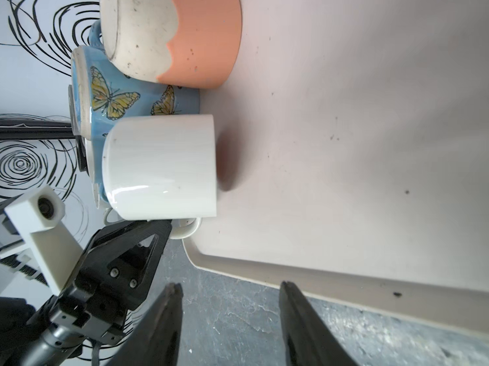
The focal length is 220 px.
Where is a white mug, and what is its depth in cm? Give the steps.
Location: (160, 150)
Edge pixels: (103, 178), (215, 175)
Size in pixels = √((215 − 103)² + (178 − 175)²) = 112 px
Physical size ≈ 7.9 cm
Depth = focal length × physical size ÷ size in pixels = 220 × 7.9 ÷ 112 = 15.5 cm
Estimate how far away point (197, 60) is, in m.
0.178
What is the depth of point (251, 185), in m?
0.195
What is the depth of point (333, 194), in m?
0.135
